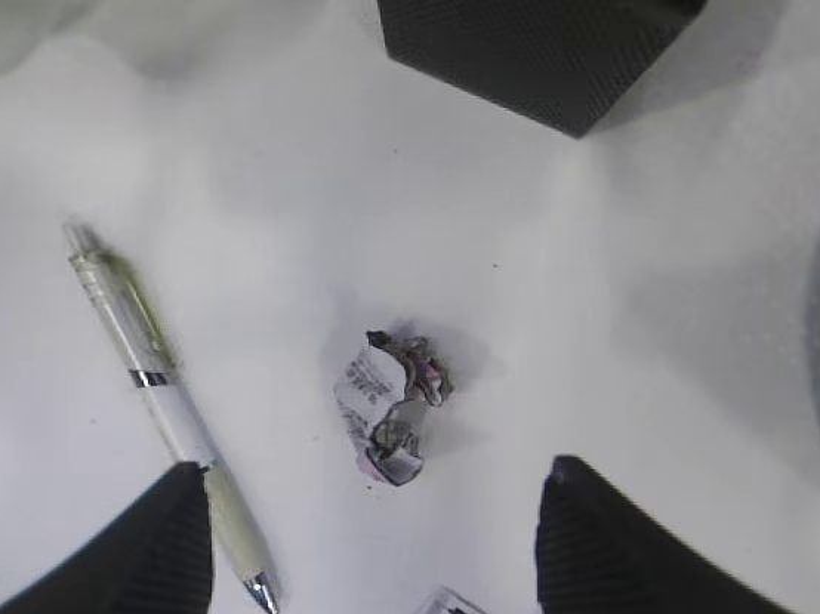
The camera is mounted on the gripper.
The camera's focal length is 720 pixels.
### To get my fingers lined up with the pen holder at <536, 52>, which way and how far do I move sideways?
[A] 44 millimetres to the left
[B] 44 millimetres to the right
[B] 44 millimetres to the right

### To get my fingers lined up with the crumpled paper ball at <394, 403>, which way and how far do I move sideways? (Unit: mm)
9 millimetres to the right.

### How far is the pen holder at <536, 52> displaced vertically from the end effector's aim, in the end effector frame?
[A] 60 millimetres down
[B] 60 millimetres up
[B] 60 millimetres up

### Determine if the end effector, advanced 60 millimetres along its pointing direction, would still be short of the crumpled paper ball at <394, 403>.
[A] No
[B] Yes
[B] Yes

